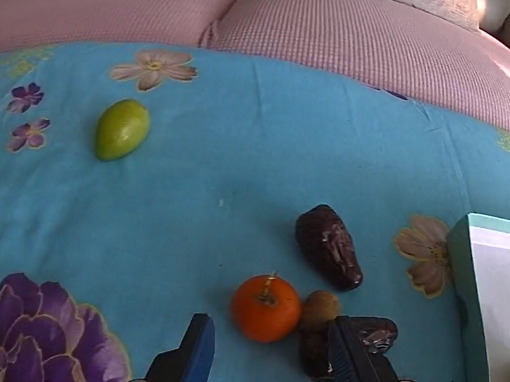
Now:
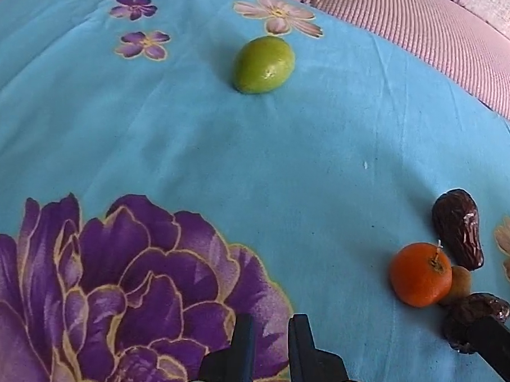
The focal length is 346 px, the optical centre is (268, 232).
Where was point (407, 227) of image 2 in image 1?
[264, 258]
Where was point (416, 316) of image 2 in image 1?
[269, 352]
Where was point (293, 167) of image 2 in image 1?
[141, 224]
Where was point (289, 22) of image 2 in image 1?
[163, 72]
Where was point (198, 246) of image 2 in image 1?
[54, 310]
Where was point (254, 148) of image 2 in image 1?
[107, 213]
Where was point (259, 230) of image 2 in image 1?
[104, 289]
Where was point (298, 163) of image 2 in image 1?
[146, 218]
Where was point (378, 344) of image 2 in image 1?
out of view
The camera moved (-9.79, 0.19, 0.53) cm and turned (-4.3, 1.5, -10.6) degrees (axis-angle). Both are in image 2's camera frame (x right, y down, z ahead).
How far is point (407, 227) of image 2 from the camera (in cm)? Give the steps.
In image 1: (264, 258)
Lens distortion: too large to triangulate
Depth by eye ≈ 20.8 cm
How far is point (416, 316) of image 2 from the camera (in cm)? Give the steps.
In image 1: (269, 352)
Lens distortion: too large to triangulate
Depth by eye ≈ 17.8 cm
